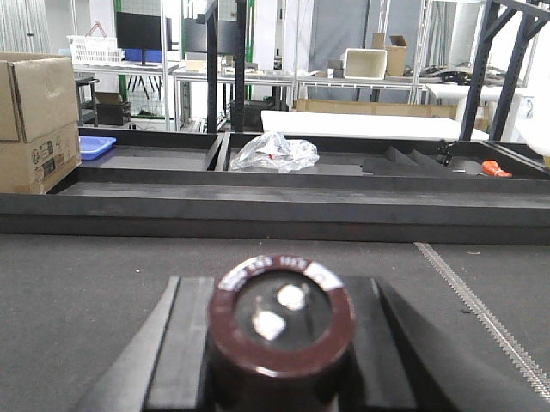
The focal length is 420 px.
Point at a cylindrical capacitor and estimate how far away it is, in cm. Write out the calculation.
Location: (281, 309)
Edges: (210, 333), (352, 333)
Size in the image = 352 - 210 = 142 px
Real size ≈ 2.8 cm
Distance = focal length * real size / size in the image = 420 * 2.8 / 142 = 8.3 cm
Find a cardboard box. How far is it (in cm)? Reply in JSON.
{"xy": [39, 106], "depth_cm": 77.2}
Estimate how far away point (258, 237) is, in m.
0.77
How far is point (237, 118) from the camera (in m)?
1.71
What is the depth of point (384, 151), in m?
1.76
